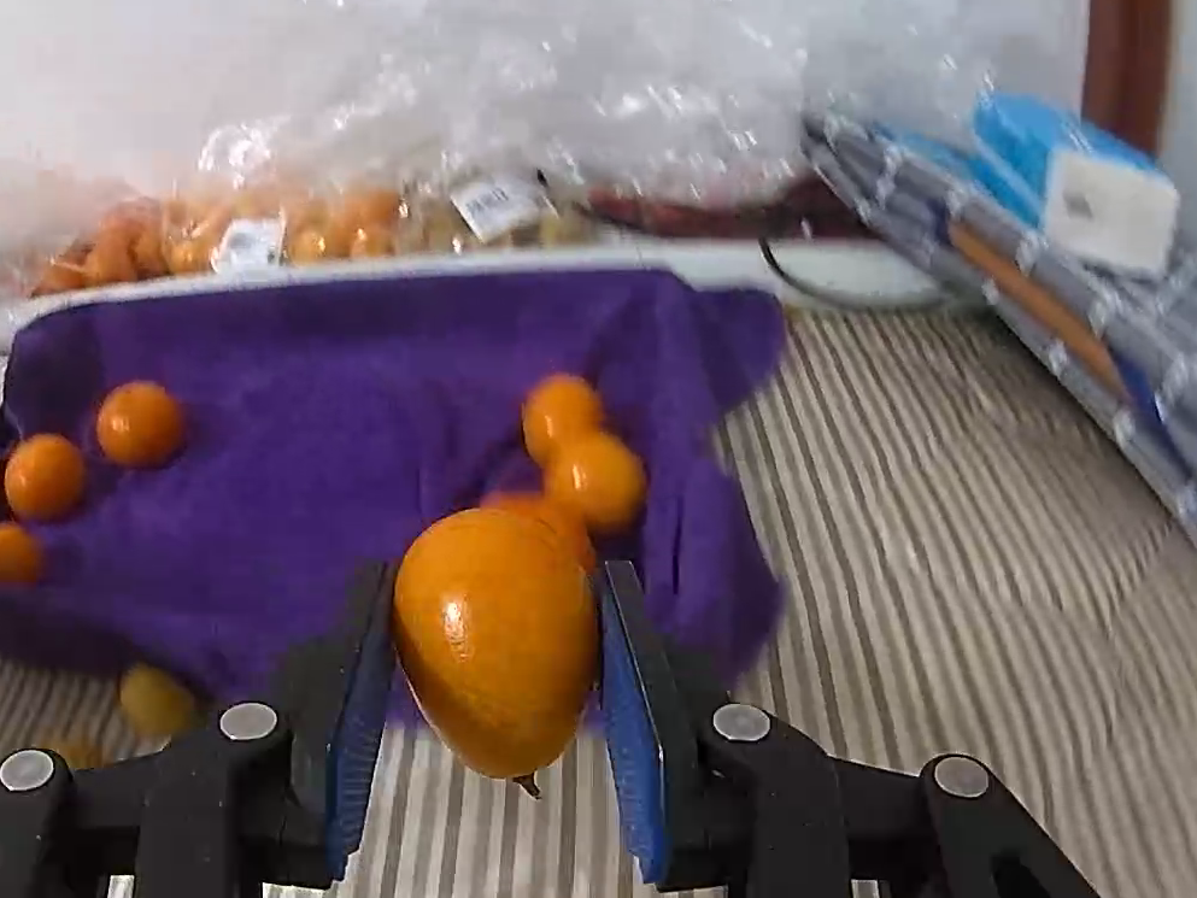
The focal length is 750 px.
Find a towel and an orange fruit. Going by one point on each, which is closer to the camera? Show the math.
Towel: pixel (348, 412), depth ≈ 32.6 cm
Orange fruit: pixel (496, 640), depth ≈ 10.1 cm
Comparison: 10.1 < 32.6
Closer: orange fruit
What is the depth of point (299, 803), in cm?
6.8
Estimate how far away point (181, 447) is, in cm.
32.2
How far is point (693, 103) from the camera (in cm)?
40.8
